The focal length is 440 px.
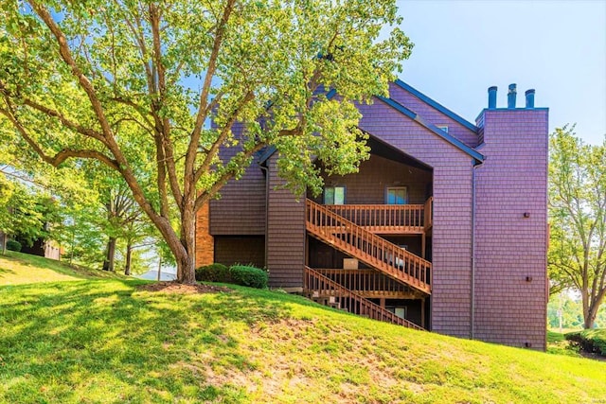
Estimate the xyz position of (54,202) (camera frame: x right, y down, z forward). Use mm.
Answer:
(-13338, 51, 23359)

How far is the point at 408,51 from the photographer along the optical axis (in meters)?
11.4

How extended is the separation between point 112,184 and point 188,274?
21.3ft

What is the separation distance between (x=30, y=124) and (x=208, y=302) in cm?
663

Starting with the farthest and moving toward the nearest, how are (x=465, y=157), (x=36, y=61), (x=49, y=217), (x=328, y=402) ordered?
1. (x=49, y=217)
2. (x=465, y=157)
3. (x=36, y=61)
4. (x=328, y=402)

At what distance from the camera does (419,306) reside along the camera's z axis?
16.9 m

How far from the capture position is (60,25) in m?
9.72

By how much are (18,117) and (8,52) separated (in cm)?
221

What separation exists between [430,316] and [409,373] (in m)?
6.75

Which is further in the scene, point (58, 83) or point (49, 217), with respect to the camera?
point (49, 217)

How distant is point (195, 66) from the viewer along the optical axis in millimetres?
10531

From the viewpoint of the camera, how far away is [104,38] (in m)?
10.6

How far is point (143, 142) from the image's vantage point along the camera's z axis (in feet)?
44.7

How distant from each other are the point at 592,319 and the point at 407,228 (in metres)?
14.5

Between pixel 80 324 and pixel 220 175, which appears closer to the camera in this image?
pixel 80 324

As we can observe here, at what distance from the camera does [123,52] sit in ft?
35.6

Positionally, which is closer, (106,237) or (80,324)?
(80,324)

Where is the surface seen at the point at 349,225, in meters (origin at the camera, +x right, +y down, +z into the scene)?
(1.65, 0.83, 15.28)

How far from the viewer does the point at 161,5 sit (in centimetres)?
1024

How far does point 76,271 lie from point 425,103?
19.1 metres

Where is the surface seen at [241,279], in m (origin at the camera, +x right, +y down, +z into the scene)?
(-1.96, 2.49, 13.97)

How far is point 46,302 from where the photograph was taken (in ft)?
29.9

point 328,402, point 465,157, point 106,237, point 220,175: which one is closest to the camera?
point 328,402
